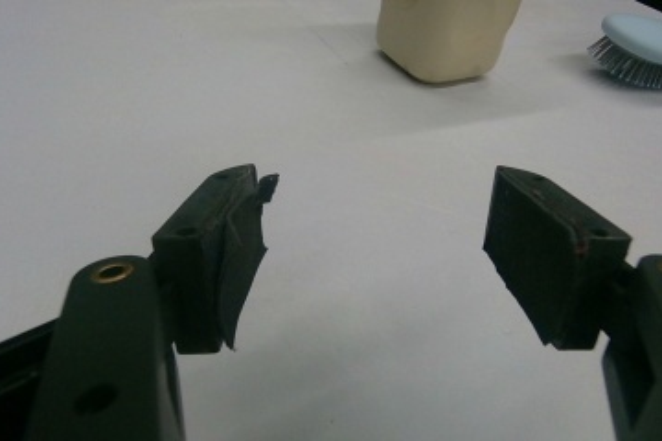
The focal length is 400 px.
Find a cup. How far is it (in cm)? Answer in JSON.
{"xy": [447, 35], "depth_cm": 27.0}
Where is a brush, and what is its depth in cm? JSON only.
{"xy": [651, 50], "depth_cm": 31.9}
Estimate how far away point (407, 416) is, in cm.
13.2
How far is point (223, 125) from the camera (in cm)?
23.2
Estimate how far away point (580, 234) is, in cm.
7.7
